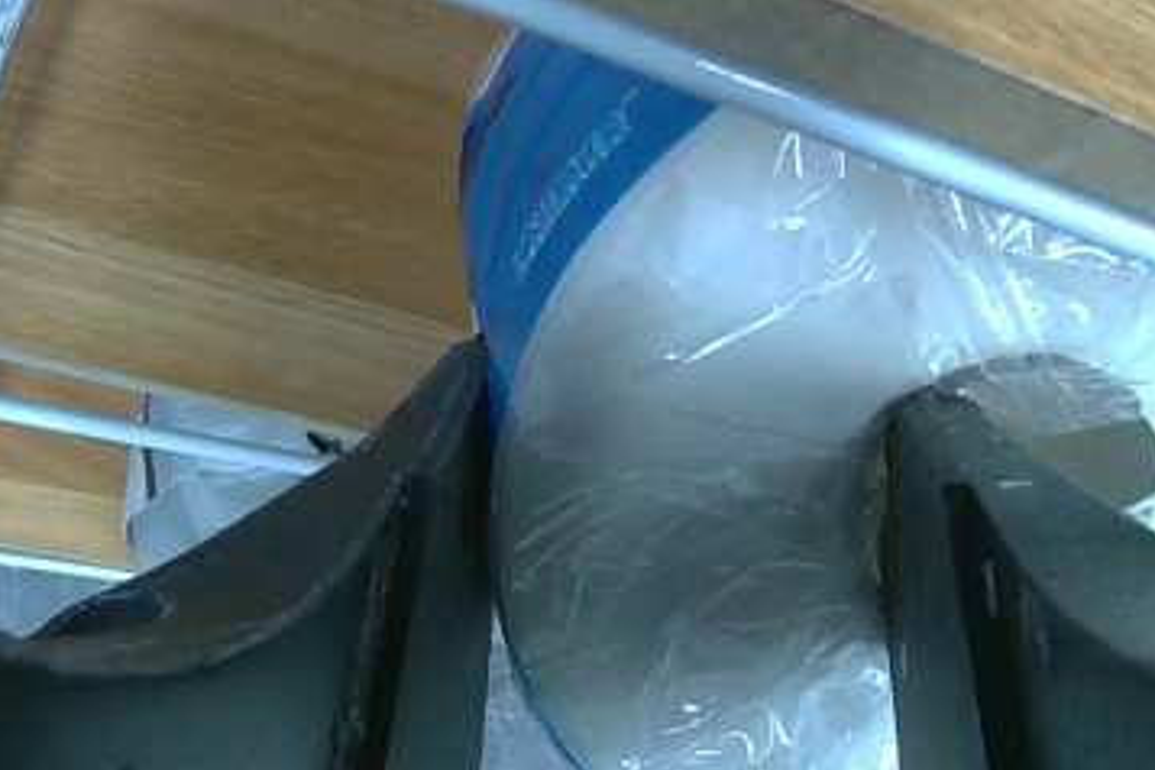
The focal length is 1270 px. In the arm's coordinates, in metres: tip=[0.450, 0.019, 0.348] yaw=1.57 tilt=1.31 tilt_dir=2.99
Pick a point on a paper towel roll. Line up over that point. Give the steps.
Paper towel roll: pixel (729, 331)
Spot straight below the gripper: (700, 367)
Error right in the image ≈ -0.011 m, ignoring height (the point only appears right of the landing spot because of the viewpoint)
Error up in the image ≈ -0.005 m, ignoring height (the point only appears above the landing spot because of the viewpoint)
Image right, in the arm's axes = (cos(yaw), sin(yaw)) = (cos(1.57), sin(1.57)) = (0.001, 1.000)
Image up, in the arm's axes = (-sin(yaw), cos(yaw)) = (-1.000, 0.001)
Move = error right × image right + error up × image up = -0.011 × (0.001, 1.000) + (-0.005) × (-1.000, 0.001) = (0.005, -0.011) m
Goal = tip + move = (0.450, 0.019) + (0.005, -0.011) = (0.455, 0.008) m
Length of the move = √(0.005² + (-0.011)²) = 0.012 m
Lined up before the move (within 0.02 m)? 0.012 < 0.02, so yes
